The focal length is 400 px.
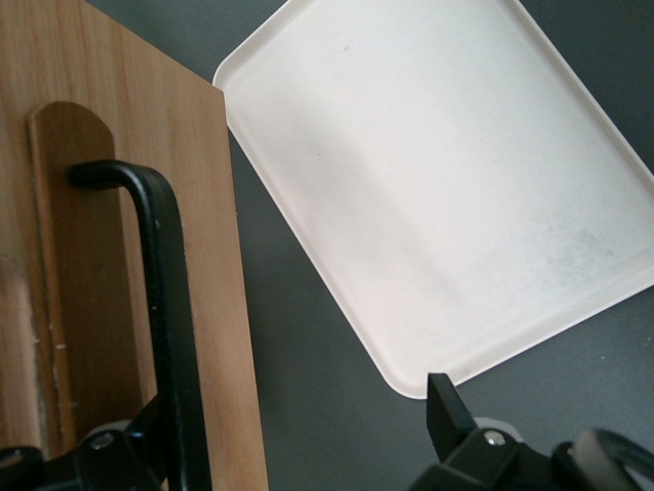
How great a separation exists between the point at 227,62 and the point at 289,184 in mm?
141

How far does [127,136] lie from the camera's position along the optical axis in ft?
0.52

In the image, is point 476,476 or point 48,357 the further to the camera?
point 48,357

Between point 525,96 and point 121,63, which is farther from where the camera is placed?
point 525,96

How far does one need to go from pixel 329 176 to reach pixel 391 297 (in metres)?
0.13

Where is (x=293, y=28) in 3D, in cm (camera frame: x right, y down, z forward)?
(-3.7, -21.3, 38.3)

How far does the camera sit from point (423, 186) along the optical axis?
1.170ft

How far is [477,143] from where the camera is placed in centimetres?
34.1

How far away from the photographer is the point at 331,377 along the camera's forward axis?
1.295 feet

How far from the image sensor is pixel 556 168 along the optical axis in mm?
324

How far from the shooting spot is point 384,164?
365 mm

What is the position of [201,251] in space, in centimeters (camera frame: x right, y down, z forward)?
(-6.4, 0.3, 19.4)

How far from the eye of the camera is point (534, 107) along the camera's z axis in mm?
326

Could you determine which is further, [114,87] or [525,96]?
[525,96]

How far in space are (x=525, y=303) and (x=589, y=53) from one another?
208 millimetres

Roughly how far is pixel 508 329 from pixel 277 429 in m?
0.26

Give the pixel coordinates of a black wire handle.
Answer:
[164,286]

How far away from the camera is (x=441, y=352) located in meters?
0.36
